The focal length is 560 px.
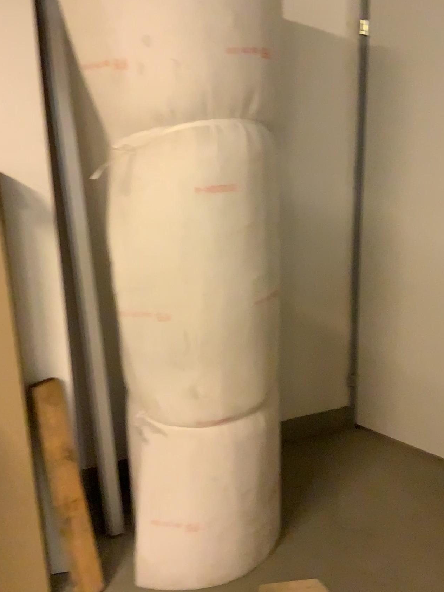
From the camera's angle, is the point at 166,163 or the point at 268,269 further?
the point at 268,269

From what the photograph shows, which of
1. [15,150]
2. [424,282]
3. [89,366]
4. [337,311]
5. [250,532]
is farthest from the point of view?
[337,311]

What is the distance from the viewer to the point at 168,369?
1741 millimetres

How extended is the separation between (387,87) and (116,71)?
130 centimetres

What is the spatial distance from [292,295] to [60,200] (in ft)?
3.74

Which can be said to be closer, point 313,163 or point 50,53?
point 50,53

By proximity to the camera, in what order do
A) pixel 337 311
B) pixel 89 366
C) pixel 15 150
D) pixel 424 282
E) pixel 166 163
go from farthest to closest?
pixel 337 311, pixel 424 282, pixel 89 366, pixel 15 150, pixel 166 163

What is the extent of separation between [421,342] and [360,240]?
1.73ft

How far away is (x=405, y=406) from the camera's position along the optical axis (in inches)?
104

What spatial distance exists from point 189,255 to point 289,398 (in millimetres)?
1388

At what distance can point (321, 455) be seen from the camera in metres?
2.67

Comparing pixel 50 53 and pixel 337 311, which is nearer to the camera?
pixel 50 53

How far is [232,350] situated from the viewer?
69.7 inches

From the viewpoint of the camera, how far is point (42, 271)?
1.83m

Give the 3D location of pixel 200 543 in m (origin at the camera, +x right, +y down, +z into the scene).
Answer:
(-0.07, 0.83, 1.92)

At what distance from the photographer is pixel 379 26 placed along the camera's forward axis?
2270mm

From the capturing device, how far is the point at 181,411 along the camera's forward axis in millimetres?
1789

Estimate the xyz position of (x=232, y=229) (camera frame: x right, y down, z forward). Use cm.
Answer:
(3, -20, 166)

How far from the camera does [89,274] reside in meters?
2.22

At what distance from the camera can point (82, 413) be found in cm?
215

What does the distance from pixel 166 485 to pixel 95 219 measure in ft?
3.30

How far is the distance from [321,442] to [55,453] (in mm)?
1392

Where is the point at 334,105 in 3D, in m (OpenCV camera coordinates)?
(0.49, -0.83, 2.44)
